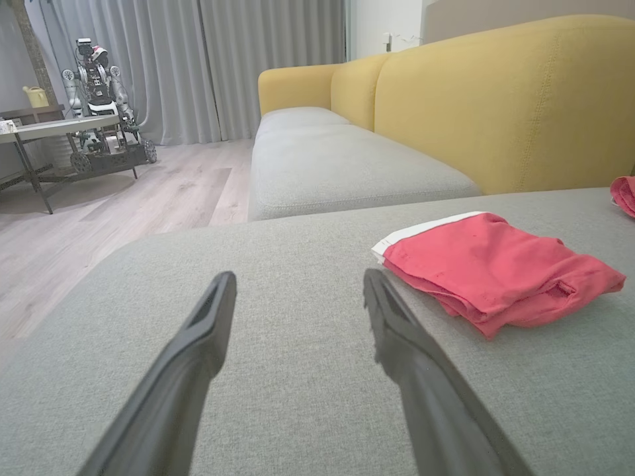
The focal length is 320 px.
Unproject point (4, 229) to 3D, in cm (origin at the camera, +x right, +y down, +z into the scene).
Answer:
(-168.3, -4.9, 159.3)

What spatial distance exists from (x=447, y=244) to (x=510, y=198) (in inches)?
12.84

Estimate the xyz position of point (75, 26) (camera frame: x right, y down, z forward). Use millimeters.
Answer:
(-2483, -2188, 3143)

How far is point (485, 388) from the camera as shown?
24.1 centimetres

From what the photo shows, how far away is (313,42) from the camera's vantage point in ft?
11.53

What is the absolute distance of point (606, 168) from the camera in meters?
0.74

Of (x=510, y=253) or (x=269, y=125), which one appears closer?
(x=510, y=253)

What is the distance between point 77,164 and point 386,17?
2626 mm

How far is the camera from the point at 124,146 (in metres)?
2.65

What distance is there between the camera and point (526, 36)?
0.72 m

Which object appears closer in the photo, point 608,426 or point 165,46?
point 608,426

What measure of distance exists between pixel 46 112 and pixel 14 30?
966 mm

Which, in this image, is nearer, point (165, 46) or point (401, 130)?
point (401, 130)

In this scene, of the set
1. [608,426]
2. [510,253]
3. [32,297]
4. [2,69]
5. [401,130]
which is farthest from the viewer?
[2,69]

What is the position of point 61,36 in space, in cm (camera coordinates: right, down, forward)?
(-263.5, -209.3, 314.6)

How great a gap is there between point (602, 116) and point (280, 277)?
76.4cm

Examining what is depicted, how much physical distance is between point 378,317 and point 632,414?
26.8 cm

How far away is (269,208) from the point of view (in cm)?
73.2

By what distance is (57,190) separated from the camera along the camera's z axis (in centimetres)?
218.9

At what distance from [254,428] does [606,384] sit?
0.27 metres

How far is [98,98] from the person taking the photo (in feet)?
8.08

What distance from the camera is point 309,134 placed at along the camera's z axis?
135.9 cm

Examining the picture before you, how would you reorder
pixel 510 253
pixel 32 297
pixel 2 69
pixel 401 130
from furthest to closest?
pixel 2 69 → pixel 401 130 → pixel 32 297 → pixel 510 253
